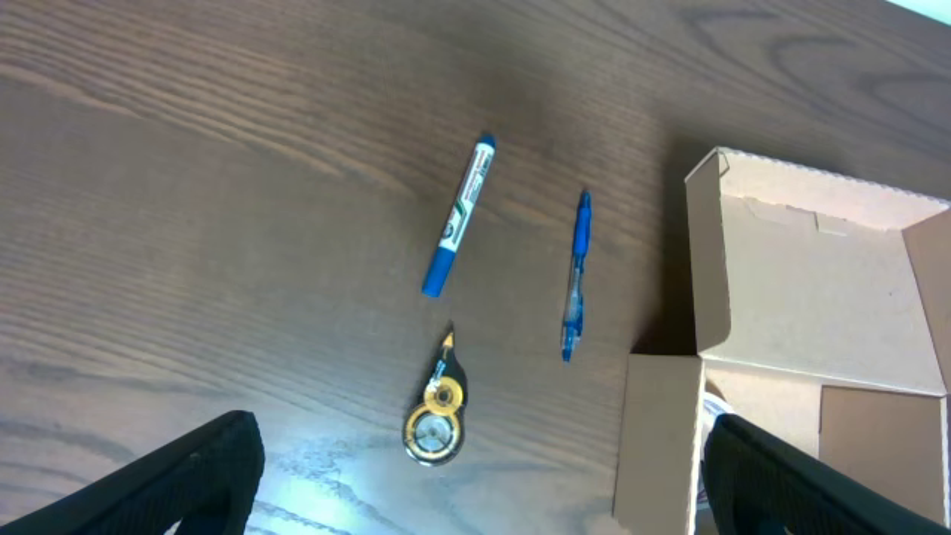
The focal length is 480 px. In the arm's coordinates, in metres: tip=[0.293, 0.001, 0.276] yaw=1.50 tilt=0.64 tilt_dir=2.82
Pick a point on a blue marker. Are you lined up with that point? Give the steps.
Blue marker: pixel (461, 214)
Spot straight below the gripper: (409, 369)
Offset right in the picture: about 0.036 m
Offset up in the picture: about 0.122 m
Picture right, in the arm's axes = (cos(yaw), sin(yaw)) = (cos(1.50), sin(1.50)) = (0.071, 0.997)
Picture up, in the arm's axes = (-sin(yaw), cos(yaw)) = (-0.997, 0.071)
Move = offset right * picture right + offset up * picture up = 0.036 * (0.071, 0.997) + 0.122 * (-0.997, 0.071) = (-0.119, 0.045) m
New position = tip + move = (0.293, 0.001) + (-0.119, 0.045) = (0.174, 0.046) m
Length of the move = sqrt((-0.119)^2 + 0.045^2) = 0.127 m
Lined up (within 0.02 m)? 0.127 >= 0.02, so no
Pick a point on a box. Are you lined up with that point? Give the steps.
Box: pixel (820, 245)
Spot straight below the gripper: (409, 369)
Offset right in the picture: about 0.288 m
Offset up in the picture: about 0.091 m
Picture right, in the arm's axes = (cos(yaw), sin(yaw)) = (cos(1.50), sin(1.50)) = (0.071, 0.997)
Picture up, in the arm's axes = (-sin(yaw), cos(yaw)) = (-0.997, 0.071)
Move = offset right * picture right + offset up * picture up = 0.288 * (0.071, 0.997) + 0.091 * (-0.997, 0.071) = (-0.070, 0.294) m
New position = tip + move = (0.293, 0.001) + (-0.070, 0.294) = (0.223, 0.295) m
Length of the move = sqrt((-0.070)^2 + 0.294^2) = 0.302 m
Lined up (within 0.02 m)? 0.302 >= 0.02, so no
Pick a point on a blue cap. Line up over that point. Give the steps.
Blue cap: pixel (443, 257)
Spot straight below the gripper: (409, 369)
Offset right in the picture: about 0.024 m
Offset up in the picture: about 0.087 m
Picture right, in the arm's axes = (cos(yaw), sin(yaw)) = (cos(1.50), sin(1.50)) = (0.071, 0.997)
Picture up, in the arm's axes = (-sin(yaw), cos(yaw)) = (-0.997, 0.071)
Move = offset right * picture right + offset up * picture up = 0.024 * (0.071, 0.997) + 0.087 * (-0.997, 0.071) = (-0.085, 0.030) m
New position = tip + move = (0.293, 0.001) + (-0.085, 0.030) = (0.208, 0.031) m
Length of the move = sqrt((-0.085)^2 + 0.030^2) = 0.090 m
Lined up before the move (within 0.02 m)? 0.090 >= 0.02, so no
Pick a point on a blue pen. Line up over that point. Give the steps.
Blue pen: pixel (572, 326)
Spot straight below the gripper: (409, 369)
Offset right in the picture: about 0.132 m
Offset up in the picture: about 0.035 m
Picture right, in the arm's axes = (cos(yaw), sin(yaw)) = (cos(1.50), sin(1.50)) = (0.071, 0.997)
Picture up, in the arm's axes = (-sin(yaw), cos(yaw)) = (-0.997, 0.071)
Move = offset right * picture right + offset up * picture up = 0.132 * (0.071, 0.997) + 0.035 * (-0.997, 0.071) = (-0.026, 0.134) m
New position = tip + move = (0.293, 0.001) + (-0.026, 0.134) = (0.267, 0.135) m
Length of the move = sqrt((-0.026)^2 + 0.134^2) = 0.136 m
Lined up before the move (within 0.02 m)? 0.136 >= 0.02, so no
